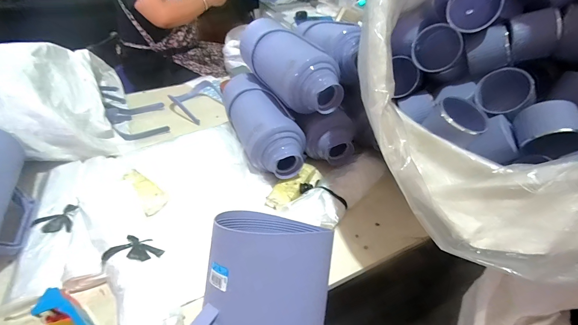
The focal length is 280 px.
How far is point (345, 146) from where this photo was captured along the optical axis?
0.73 meters

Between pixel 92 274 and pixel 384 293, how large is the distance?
0.95 m

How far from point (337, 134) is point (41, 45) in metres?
0.91

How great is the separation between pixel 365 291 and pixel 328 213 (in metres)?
0.65

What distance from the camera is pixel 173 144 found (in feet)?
2.63

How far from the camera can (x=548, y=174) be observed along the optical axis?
1.400ft

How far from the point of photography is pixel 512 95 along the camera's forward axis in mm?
665

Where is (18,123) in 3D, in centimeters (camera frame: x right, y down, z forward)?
(-67.8, -9.7, 69.5)

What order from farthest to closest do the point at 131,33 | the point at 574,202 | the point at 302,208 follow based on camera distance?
the point at 131,33, the point at 302,208, the point at 574,202

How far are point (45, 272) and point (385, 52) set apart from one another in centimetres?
72.1

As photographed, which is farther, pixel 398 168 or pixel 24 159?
pixel 24 159

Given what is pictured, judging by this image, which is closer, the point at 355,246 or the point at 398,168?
the point at 398,168

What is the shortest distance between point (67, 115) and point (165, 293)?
58.2cm

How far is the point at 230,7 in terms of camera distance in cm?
216.5

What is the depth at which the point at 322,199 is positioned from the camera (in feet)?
2.11

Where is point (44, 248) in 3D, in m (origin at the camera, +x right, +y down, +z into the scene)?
(-0.490, 0.173, 0.555)

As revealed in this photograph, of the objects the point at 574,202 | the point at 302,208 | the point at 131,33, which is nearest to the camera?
the point at 574,202

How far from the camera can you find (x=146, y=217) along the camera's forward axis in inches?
24.43

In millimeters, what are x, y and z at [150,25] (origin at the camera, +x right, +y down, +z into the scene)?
(-614, -610, 1230)

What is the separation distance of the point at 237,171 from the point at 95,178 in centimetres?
35.2

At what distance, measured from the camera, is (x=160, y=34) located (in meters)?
1.27

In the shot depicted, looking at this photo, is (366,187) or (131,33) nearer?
(366,187)

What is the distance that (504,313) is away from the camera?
53.1 centimetres
